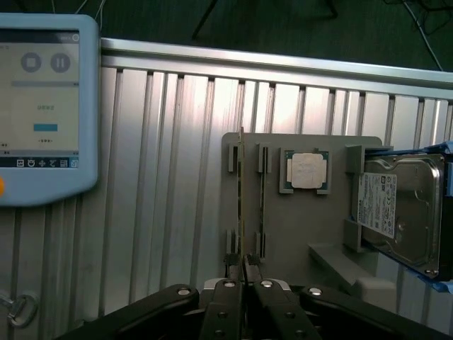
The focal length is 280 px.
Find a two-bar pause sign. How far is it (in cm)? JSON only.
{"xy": [61, 62], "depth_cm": 32.9}
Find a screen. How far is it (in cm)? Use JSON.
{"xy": [42, 107], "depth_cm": 32.9}
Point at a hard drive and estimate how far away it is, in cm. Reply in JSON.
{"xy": [414, 212], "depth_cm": 23.8}
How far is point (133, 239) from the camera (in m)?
0.37
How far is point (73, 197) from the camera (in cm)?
36.3
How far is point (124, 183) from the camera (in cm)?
36.3
